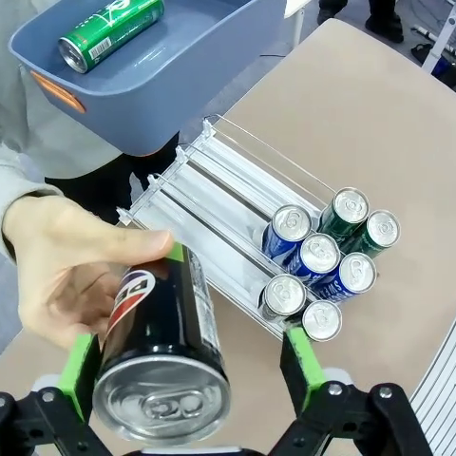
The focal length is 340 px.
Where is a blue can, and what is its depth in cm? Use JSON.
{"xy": [289, 227], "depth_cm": 42.1}
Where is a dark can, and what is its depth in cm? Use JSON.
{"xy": [352, 279], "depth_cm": 38.7}
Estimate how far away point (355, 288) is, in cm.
38.4
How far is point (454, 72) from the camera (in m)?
1.68
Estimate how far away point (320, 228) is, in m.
0.49
